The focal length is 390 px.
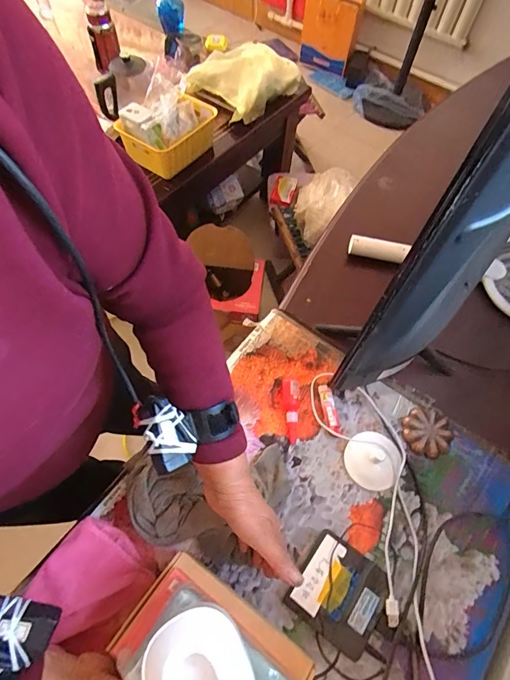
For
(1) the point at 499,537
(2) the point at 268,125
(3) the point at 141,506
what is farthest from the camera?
(2) the point at 268,125

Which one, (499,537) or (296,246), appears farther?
(296,246)

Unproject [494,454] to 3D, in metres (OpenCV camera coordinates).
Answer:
(0.358, 0.170, 0.587)

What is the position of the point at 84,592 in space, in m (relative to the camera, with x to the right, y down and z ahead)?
(-0.195, 0.290, 0.452)

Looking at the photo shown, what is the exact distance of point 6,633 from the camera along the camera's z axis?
32.2cm

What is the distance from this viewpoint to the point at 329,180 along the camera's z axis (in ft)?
4.000

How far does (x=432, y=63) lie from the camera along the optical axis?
7.116ft

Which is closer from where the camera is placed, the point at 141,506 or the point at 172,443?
the point at 172,443

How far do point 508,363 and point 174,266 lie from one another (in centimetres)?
59.6

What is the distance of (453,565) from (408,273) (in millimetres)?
423

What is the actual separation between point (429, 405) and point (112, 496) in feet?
1.600

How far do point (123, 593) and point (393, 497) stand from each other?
36.8 cm

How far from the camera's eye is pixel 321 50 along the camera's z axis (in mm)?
2395

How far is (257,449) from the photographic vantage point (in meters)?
0.580

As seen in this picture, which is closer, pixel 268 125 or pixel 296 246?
pixel 296 246

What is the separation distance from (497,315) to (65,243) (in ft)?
2.417

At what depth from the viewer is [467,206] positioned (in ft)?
0.878

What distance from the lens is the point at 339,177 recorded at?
1.206 meters

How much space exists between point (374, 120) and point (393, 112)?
135 millimetres

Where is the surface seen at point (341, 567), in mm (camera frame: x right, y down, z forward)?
(108, 285, 492)

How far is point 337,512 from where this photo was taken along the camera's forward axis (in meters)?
0.544

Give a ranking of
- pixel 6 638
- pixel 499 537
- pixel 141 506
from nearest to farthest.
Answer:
pixel 6 638, pixel 141 506, pixel 499 537

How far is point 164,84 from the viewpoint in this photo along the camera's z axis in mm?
1123
